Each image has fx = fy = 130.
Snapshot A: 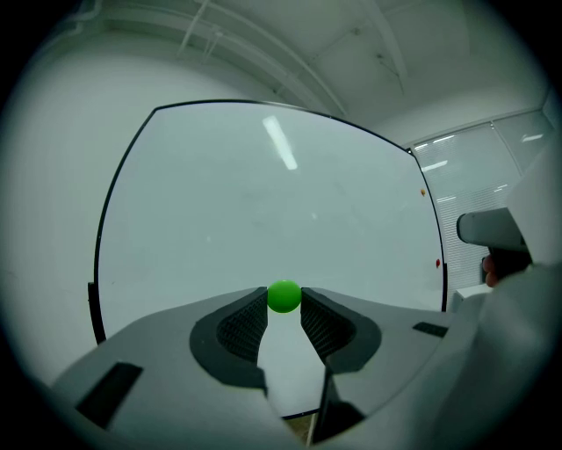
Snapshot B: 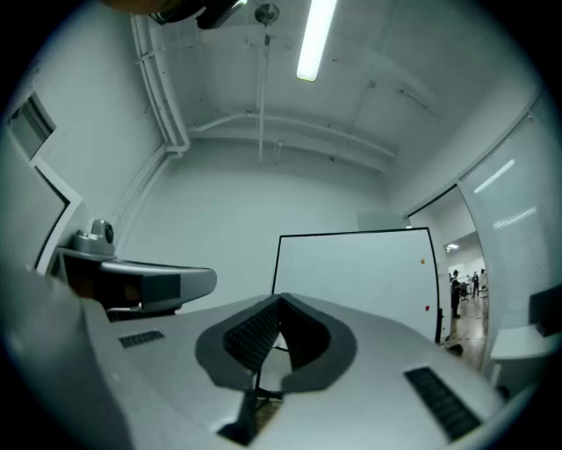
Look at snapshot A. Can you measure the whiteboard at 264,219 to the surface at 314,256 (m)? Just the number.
0.123

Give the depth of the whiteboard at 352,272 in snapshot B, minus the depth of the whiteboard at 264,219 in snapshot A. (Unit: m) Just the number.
0.569

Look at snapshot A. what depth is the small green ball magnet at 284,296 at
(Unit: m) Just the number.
0.096

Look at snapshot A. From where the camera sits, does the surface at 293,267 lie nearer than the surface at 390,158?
yep

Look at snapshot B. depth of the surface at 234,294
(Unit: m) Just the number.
1.292

